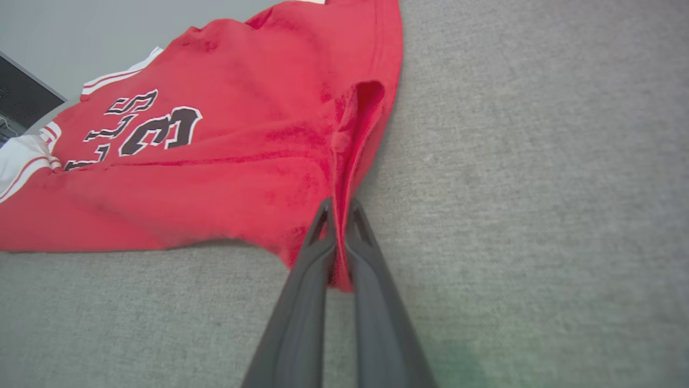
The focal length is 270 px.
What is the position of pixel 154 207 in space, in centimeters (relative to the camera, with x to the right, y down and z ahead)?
(-9.8, 0.9, 13.6)

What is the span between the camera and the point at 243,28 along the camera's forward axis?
23.4 cm

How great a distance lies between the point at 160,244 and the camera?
0.452ft

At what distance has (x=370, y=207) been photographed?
11.1cm

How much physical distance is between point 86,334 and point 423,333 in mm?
169

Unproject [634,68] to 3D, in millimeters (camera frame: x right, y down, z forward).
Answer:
(124, -52, 105)

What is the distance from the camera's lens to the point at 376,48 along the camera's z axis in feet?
0.514

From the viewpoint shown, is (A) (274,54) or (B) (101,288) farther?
(A) (274,54)

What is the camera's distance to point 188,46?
10.30 inches

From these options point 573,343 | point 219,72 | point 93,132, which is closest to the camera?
point 573,343

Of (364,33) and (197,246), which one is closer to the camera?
(197,246)

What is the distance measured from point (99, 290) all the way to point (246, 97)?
14.1 cm

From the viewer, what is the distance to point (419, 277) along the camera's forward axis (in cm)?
9.2

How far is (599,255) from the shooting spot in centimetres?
7.9

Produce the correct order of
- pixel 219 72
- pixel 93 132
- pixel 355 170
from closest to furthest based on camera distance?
pixel 355 170
pixel 219 72
pixel 93 132

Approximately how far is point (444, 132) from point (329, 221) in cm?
6.7

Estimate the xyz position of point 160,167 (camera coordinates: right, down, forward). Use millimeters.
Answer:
(-108, -14, 155)

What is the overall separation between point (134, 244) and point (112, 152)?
0.099 meters

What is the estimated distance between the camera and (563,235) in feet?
0.278

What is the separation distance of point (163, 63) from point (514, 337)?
13.81 inches

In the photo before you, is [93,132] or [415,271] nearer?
[415,271]

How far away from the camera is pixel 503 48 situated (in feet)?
0.437

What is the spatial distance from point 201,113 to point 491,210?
18.4 centimetres
